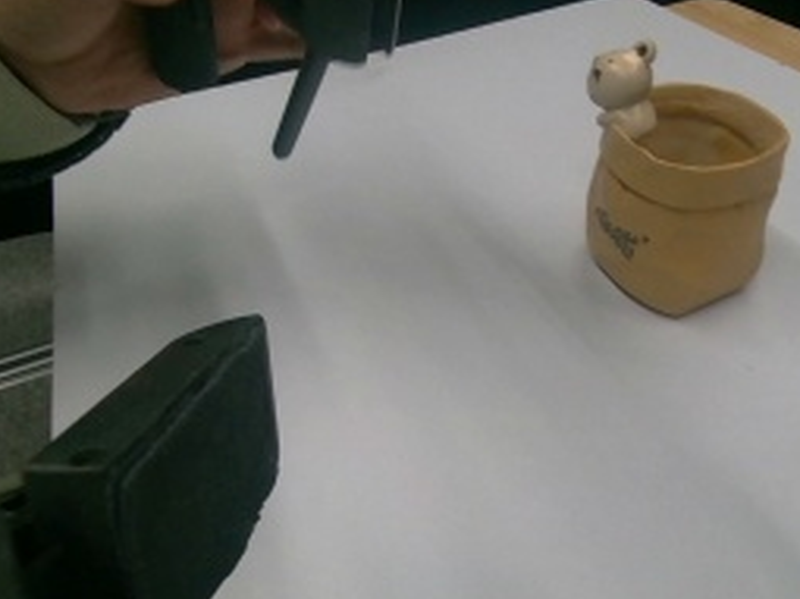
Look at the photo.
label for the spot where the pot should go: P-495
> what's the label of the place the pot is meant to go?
the pot is meant to go to P-495.
> What depth would a depth sensor at the camera report for the cup near (685, 208)?
27.2cm
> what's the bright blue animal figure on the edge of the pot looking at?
the animal figure isn't bright blue, it's a whitish cream colour, and it's facing left, away from the pot.
> the cup near (685, 208) how wide
7.9cm
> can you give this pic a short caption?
sack-shaped pot with a little bear
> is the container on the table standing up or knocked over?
standing upright
